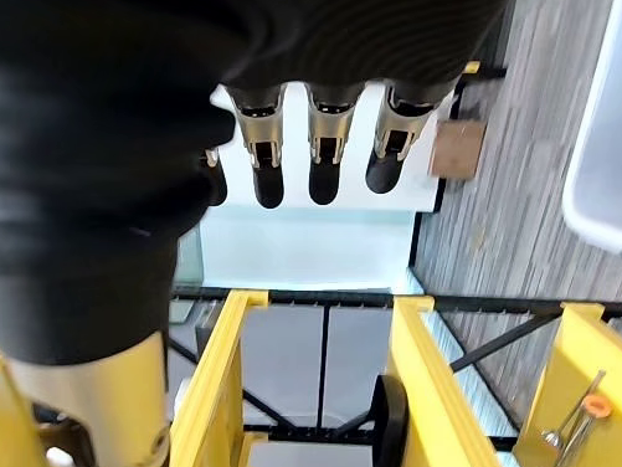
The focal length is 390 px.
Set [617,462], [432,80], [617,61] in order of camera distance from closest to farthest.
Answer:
[432,80]
[617,61]
[617,462]

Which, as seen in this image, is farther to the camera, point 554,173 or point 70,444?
point 554,173

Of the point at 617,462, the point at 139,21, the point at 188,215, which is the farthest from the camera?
the point at 617,462

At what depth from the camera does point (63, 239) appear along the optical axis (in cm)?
6.2

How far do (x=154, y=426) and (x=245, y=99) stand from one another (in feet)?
0.32

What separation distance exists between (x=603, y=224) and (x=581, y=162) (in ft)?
0.21

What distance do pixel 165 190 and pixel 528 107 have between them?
126.4 cm

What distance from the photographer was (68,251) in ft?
0.21

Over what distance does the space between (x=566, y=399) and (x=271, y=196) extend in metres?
0.78

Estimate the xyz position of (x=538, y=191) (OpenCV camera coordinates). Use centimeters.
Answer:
(59.9, -10.7, 105.1)

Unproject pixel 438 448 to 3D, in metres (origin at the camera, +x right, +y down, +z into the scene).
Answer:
(0.166, 0.279, 0.488)

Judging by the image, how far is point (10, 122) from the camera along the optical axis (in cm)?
5.3

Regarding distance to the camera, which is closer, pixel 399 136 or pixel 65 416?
pixel 65 416

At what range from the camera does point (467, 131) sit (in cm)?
135.0

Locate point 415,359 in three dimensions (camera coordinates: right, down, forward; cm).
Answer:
(16.6, 20.1, 60.8)

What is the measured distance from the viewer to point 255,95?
121mm

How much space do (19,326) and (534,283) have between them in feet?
3.87

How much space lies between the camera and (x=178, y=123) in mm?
64

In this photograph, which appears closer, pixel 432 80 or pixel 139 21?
pixel 139 21

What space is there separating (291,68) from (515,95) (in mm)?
1293

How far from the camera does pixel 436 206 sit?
169.2 centimetres

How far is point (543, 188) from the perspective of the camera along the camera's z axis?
1035mm

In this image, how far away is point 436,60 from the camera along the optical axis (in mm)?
89
